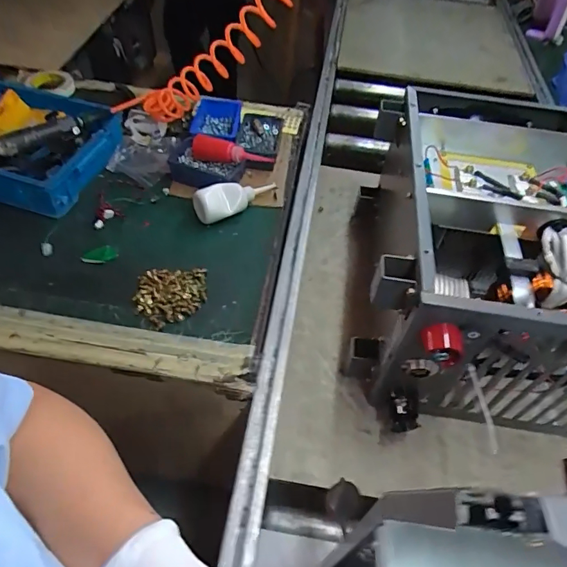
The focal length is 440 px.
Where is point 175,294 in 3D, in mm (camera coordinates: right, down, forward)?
(-180, 18, 737)

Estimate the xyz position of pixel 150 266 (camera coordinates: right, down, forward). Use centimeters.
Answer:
(-23.8, -3.0, 79.0)

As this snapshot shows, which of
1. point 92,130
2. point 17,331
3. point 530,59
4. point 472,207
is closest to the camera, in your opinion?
point 472,207

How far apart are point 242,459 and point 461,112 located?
687 mm

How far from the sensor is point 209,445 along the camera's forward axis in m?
0.797

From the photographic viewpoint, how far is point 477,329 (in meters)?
0.486

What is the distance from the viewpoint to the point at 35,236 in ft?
2.781

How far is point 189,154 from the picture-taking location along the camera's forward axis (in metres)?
0.975

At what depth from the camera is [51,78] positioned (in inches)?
46.81

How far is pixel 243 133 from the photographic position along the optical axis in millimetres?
1034

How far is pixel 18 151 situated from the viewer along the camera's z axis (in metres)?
0.871

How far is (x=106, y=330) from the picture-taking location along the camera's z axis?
27.76 inches

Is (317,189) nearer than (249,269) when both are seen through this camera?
No

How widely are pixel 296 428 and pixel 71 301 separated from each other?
0.429 m

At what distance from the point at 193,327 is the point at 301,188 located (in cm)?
45.1

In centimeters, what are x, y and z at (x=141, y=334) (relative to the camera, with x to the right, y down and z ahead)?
(-22.5, 8.1, 70.1)

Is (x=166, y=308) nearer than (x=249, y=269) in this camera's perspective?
Yes

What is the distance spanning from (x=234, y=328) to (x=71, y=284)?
0.304 meters

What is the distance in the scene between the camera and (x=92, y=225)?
852 mm

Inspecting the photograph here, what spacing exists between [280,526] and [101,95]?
122.8 centimetres

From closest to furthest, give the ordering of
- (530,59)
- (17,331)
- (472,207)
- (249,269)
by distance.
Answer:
(472,207) → (17,331) → (249,269) → (530,59)

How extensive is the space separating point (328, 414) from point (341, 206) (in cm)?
46.8
